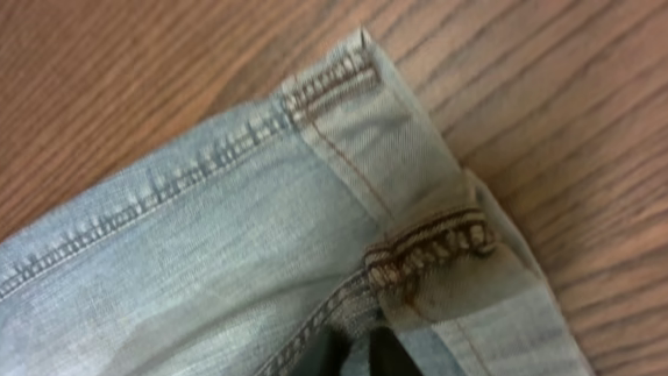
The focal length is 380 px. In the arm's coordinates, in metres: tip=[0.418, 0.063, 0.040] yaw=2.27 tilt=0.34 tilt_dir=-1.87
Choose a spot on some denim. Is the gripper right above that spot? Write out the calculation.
Denim: at (304, 221)
Where the gripper would land: (373, 295)
Gap right in the picture ≈ -0.028 m
Gap up in the picture ≈ 0.023 m
Picture right, in the arm's axes = (cos(yaw), sin(yaw)) = (cos(2.27), sin(2.27)) = (-0.644, 0.765)
Picture up, in the arm's axes = (-sin(yaw), cos(yaw)) = (-0.765, -0.644)
Move = gap right × picture right + gap up × picture up = -0.028 × (-0.644, 0.765) + 0.023 × (-0.765, -0.644) = (0.000, -0.036) m
New position = tip + move = (0.418, 0.063) + (0.000, -0.036) = (0.418, 0.027) m
Length of the move = √(0.000² + (-0.036)²) = 0.036 m
Lined up (within 0.02 m)? 0.036 ≥ 0.02, so no
